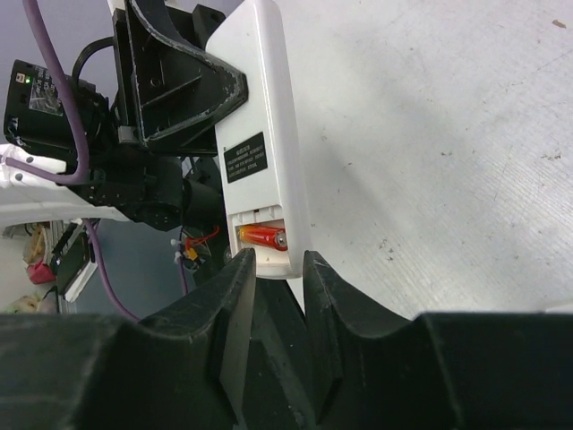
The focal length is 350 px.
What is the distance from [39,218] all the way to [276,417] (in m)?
0.34

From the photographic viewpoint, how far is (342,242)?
37.4 centimetres

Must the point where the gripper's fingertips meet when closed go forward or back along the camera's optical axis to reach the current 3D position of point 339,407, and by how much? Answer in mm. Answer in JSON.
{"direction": "back", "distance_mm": 79}

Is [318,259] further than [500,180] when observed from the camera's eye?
No

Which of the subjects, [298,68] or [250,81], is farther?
[298,68]

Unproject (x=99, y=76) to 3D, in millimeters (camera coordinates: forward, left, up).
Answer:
(601, 318, 236)

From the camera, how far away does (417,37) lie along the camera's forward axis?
1.203ft

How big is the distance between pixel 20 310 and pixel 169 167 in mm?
2418

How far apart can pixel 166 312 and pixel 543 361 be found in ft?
0.24

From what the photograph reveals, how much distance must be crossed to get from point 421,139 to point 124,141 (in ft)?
0.86

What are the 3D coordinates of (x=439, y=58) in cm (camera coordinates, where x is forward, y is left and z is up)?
(34.6, -15.3, 15.4)

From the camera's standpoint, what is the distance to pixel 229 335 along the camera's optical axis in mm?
82

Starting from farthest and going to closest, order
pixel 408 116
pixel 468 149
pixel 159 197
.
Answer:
pixel 159 197 → pixel 408 116 → pixel 468 149

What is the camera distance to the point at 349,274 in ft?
1.18

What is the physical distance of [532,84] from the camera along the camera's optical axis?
0.946 ft

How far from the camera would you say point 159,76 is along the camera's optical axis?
217mm

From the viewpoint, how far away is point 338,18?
0.45 m

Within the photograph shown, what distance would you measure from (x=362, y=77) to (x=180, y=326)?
15.43 inches

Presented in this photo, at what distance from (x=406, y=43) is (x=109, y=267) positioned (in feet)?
2.14

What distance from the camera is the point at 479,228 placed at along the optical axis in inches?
11.48

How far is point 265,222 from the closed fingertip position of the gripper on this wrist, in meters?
0.03

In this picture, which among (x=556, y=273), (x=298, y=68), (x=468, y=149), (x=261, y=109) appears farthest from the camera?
(x=298, y=68)

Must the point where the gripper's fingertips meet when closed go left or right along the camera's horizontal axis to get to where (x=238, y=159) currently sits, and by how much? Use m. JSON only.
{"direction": "left", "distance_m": 0.021}

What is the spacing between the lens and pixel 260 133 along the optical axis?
16.7cm

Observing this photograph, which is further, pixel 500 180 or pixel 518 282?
pixel 500 180

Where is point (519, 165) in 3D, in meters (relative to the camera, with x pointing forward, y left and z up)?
(0.282, -0.190, 0.039)

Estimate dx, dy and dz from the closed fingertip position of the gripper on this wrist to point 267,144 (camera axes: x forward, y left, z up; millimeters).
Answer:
(15, 5, 51)
